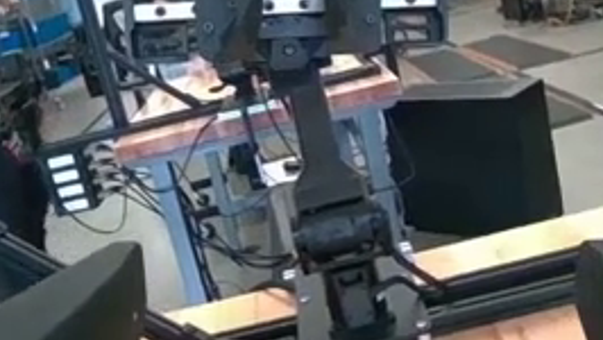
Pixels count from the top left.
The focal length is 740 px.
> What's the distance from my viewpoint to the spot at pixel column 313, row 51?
Roughly 44 cm.
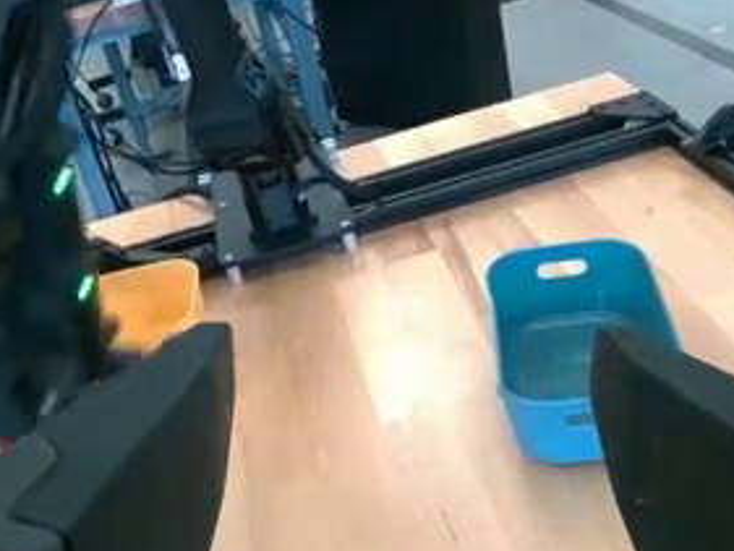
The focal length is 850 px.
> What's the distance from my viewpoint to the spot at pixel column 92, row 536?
Roughly 6 cm.
